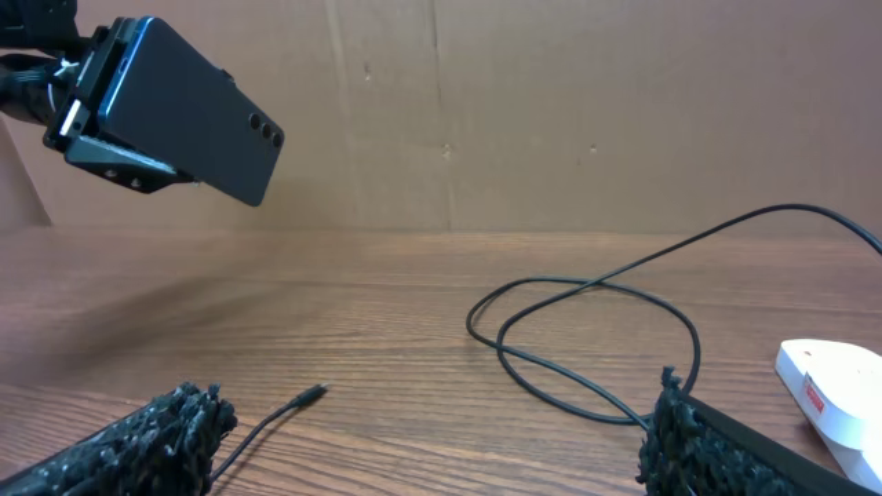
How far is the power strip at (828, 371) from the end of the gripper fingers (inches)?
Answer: Roughly 12.0 inches.
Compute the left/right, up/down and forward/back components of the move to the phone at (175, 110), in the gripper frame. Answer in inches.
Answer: Left by 6.9 inches; up by 1.2 inches; forward by 9.1 inches.
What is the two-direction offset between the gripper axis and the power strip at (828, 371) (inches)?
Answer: Right by 9.5 inches; down by 4.5 inches.
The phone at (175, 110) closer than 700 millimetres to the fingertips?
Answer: Yes.
